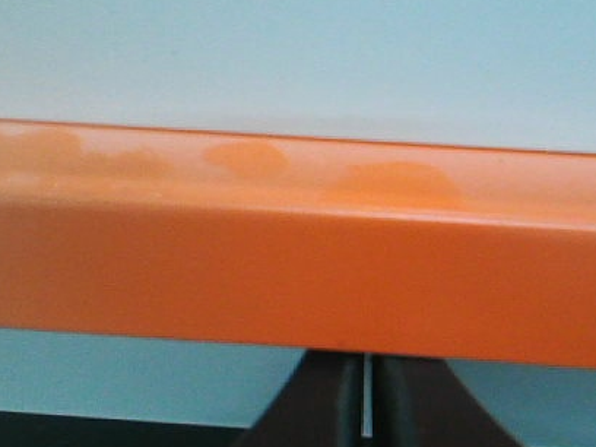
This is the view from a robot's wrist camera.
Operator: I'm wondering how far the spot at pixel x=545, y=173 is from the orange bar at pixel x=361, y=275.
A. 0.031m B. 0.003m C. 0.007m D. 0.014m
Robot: A.
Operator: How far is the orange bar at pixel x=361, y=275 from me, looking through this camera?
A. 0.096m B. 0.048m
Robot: A.
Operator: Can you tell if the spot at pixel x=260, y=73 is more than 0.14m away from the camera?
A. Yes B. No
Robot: B.
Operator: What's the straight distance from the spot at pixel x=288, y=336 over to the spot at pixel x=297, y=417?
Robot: 0.018m
